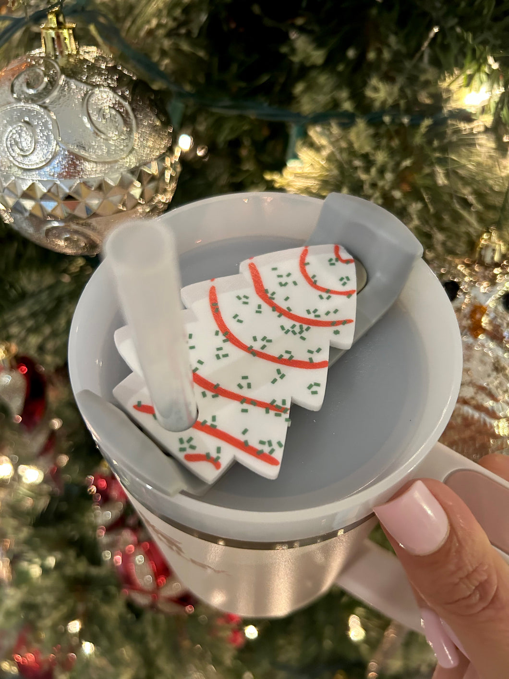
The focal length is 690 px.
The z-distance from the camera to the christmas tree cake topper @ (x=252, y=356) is 187 millimetres.
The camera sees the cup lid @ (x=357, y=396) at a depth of 189 millimetres.
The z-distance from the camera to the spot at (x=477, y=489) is 210 millimetres.
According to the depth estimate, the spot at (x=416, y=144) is 257 millimetres from the camera.
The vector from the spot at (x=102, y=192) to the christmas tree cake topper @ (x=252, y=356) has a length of 82 millimetres.
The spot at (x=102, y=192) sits 226 millimetres from the camera.
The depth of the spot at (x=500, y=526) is 214 millimetres.
